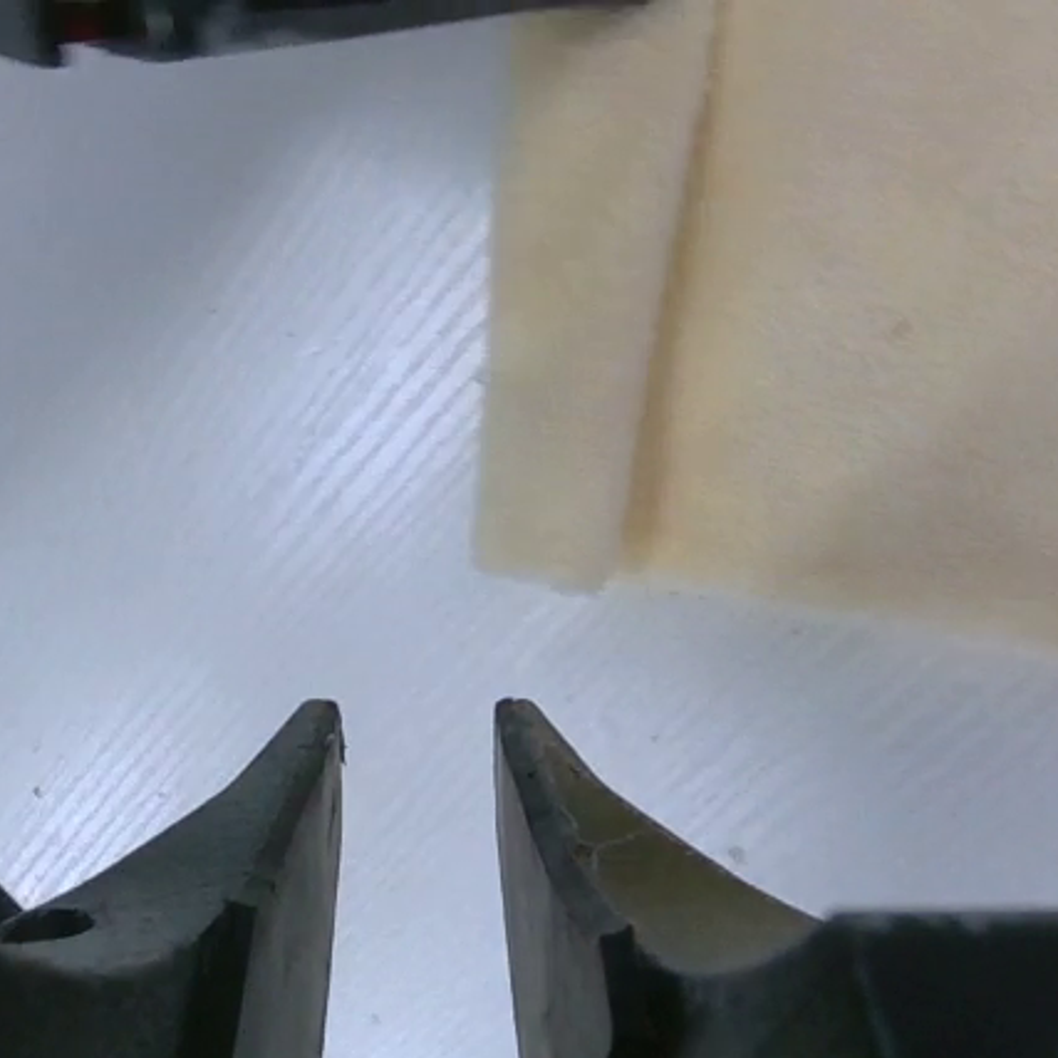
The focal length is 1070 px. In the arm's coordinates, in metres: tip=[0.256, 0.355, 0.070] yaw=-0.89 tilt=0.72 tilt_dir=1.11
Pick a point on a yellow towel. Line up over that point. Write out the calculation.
Yellow towel: pixel (989, 320)
Spot straight below the gripper: (529, 613)
Gap right in the image ≈ 0.074 m
Gap up in the image ≈ 0.055 m
Image right, in the arm's axes = (cos(yaw), sin(yaw)) = (cos(-0.89), sin(-0.89)) = (0.629, -0.777)
Image up, in the arm's axes = (-sin(yaw), cos(yaw)) = (0.777, 0.629)
Move = gap right × image right + gap up × image up = 0.074 × (0.629, -0.777) + 0.055 × (0.777, 0.629) = (0.089, -0.023) m
New position = tip + move = (0.256, 0.355) + (0.089, -0.023) = (0.345, 0.332) m
Length of the move = √(0.089² + (-0.023)²) = 0.092 m
Lined up before moving (within 0.02 m)? 0.092 ≥ 0.02, so no
